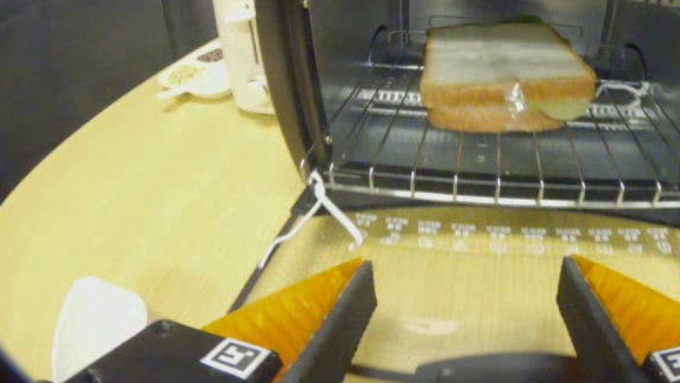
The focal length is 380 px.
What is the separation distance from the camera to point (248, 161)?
0.35 m

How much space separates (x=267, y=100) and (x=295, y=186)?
121 mm

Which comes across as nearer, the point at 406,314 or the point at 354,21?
the point at 406,314

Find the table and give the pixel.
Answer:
(125, 208)

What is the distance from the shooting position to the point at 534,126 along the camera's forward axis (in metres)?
0.19

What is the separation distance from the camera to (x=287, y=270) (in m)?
0.23

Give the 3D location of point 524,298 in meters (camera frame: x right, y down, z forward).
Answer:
(0.095, 0.072, 0.188)

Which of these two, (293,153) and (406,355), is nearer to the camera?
(406,355)

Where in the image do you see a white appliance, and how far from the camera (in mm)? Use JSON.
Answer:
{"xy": [236, 38], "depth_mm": 329}

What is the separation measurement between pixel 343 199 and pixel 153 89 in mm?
449

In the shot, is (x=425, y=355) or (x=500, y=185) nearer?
(x=425, y=355)

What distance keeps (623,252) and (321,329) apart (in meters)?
0.20

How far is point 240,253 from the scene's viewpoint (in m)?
0.26

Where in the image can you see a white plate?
(94, 320)

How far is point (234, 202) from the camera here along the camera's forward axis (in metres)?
0.30

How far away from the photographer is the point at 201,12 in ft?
2.47

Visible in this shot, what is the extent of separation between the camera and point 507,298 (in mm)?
191

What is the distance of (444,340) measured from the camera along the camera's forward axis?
0.18 meters

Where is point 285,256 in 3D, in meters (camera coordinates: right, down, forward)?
(-0.037, 0.048, 0.244)

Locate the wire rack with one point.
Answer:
(511,166)

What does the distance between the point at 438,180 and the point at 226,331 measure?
0.17m
